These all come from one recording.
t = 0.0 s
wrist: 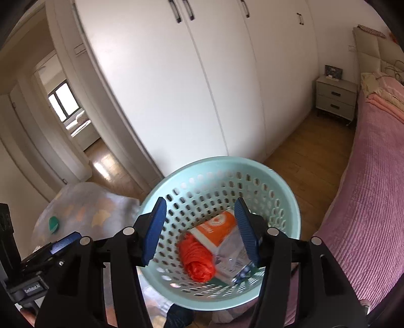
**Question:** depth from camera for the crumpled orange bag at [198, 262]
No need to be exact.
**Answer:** 270 mm

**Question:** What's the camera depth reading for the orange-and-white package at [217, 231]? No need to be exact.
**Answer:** 336 mm

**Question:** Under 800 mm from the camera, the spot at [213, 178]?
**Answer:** yes

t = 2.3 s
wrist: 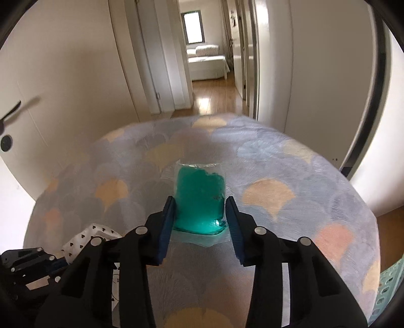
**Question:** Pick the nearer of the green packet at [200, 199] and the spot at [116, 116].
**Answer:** the green packet at [200, 199]

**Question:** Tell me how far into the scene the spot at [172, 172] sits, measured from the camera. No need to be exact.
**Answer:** 200 mm

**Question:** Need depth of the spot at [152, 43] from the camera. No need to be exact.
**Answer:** 1526 mm

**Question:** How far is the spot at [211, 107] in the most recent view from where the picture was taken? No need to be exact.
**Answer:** 2149 mm

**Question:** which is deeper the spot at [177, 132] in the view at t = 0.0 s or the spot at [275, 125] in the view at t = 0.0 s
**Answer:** the spot at [275, 125] in the view at t = 0.0 s

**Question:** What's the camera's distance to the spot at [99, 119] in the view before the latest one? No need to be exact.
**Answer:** 866 mm

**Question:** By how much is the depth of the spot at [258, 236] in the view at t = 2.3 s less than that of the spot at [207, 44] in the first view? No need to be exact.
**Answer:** 427 mm

